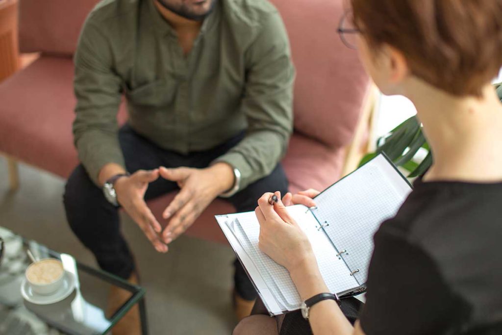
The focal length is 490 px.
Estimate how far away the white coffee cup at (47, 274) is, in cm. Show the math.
Opposite edges: (24, 275), (64, 275)
Physical size ≈ 9.4 cm
Size in the image = 64 − 24 = 40 px
Distance = focal length × physical size / size in the image = 490 × 9.4 / 40 = 115.2 cm
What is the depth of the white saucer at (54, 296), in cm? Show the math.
Opposite edges: (21, 294), (75, 284)
Physical size ≈ 13.4 cm
Size in the image = √((75 − 21)² + (294 − 284)²) = 55 px
Distance = focal length × physical size / size in the image = 490 × 13.4 / 55 = 119.4 cm
